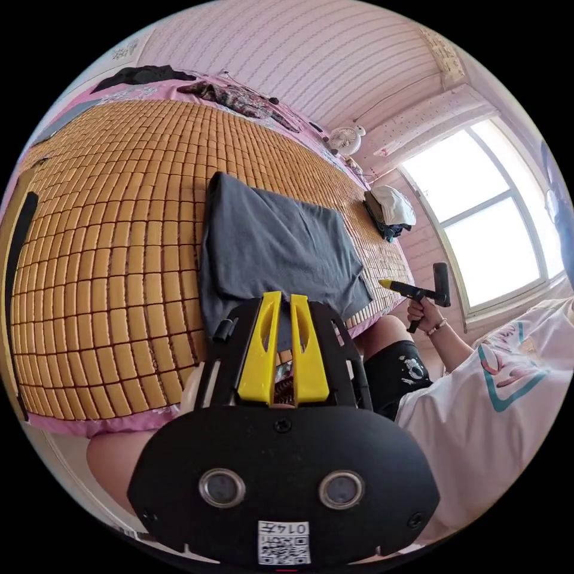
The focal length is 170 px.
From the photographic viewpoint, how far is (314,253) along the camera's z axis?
377 mm

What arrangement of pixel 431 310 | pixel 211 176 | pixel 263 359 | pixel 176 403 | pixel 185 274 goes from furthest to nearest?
pixel 431 310
pixel 211 176
pixel 185 274
pixel 176 403
pixel 263 359

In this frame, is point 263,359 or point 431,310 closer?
point 263,359

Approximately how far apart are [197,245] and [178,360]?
0.506 feet

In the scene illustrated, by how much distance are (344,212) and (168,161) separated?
610mm

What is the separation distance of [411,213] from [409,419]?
102.3 centimetres

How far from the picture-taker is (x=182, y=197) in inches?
8.38

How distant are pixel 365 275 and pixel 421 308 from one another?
224mm

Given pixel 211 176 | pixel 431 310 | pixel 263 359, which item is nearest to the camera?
pixel 263 359

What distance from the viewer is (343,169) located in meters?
0.920

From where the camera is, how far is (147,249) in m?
0.167

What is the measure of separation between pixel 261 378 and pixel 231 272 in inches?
7.50

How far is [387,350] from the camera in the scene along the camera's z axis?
432mm

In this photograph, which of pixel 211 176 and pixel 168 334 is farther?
pixel 211 176

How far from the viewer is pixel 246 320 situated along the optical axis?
0.093 meters

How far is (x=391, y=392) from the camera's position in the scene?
1.035 ft

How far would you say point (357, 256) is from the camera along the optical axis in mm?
513

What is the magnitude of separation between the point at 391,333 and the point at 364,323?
133 mm

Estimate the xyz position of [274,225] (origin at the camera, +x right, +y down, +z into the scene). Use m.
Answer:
(-0.031, -0.133, 0.318)

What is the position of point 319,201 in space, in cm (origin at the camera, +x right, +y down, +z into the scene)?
(10.1, -30.5, 51.6)

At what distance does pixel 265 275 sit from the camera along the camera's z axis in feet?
0.884

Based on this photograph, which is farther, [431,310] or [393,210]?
[393,210]

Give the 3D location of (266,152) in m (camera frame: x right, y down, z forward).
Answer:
(-0.074, -0.447, 0.424)
